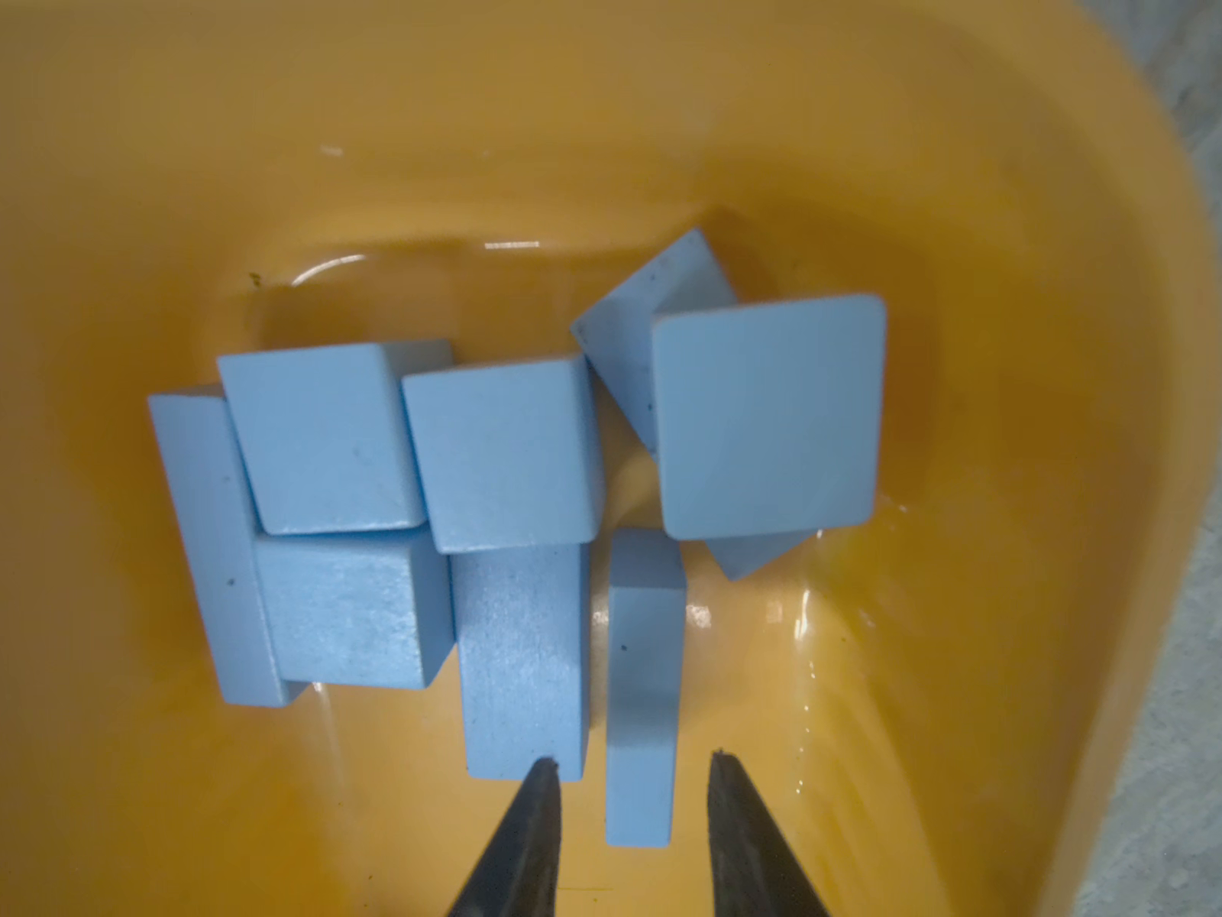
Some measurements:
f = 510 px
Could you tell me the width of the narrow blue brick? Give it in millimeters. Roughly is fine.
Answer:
15 millimeters
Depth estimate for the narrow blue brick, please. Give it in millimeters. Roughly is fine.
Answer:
104 millimeters
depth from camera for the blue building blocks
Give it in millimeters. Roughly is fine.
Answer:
89 millimeters
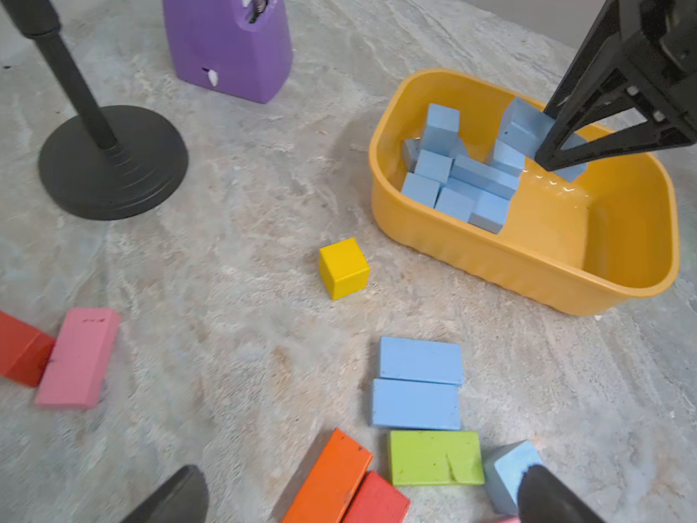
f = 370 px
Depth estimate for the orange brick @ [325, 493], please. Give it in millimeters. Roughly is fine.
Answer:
213 millimeters
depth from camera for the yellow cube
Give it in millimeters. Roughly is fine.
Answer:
266 millimeters
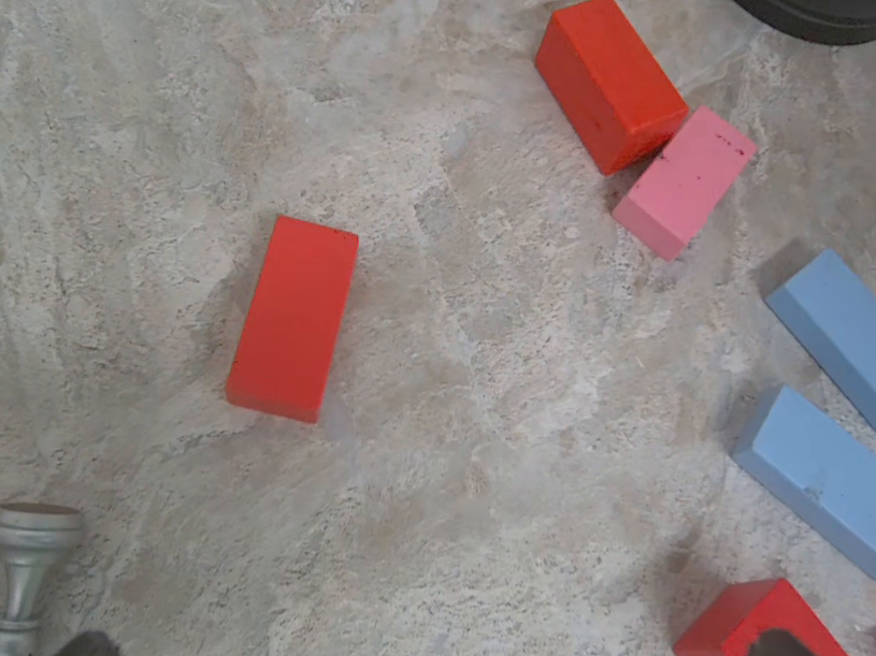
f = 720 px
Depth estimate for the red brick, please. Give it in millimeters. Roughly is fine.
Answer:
227 millimeters
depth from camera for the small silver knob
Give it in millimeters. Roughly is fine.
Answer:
189 millimeters
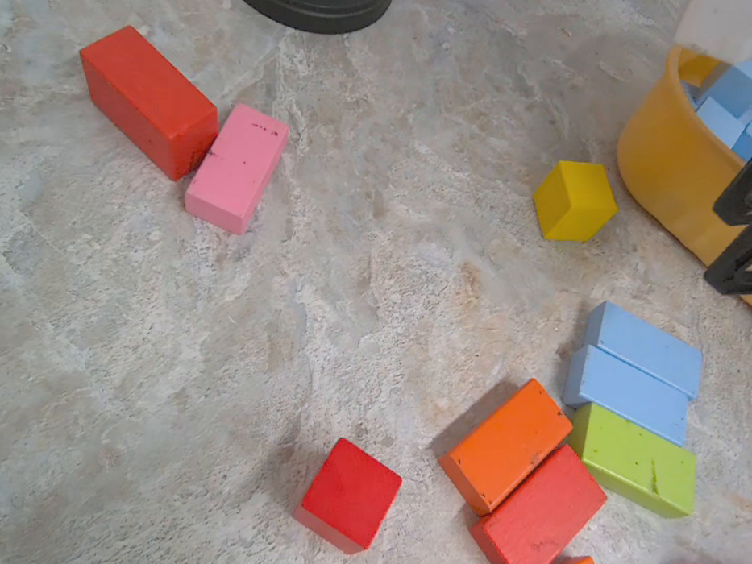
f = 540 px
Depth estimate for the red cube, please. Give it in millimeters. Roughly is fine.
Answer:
196 millimeters
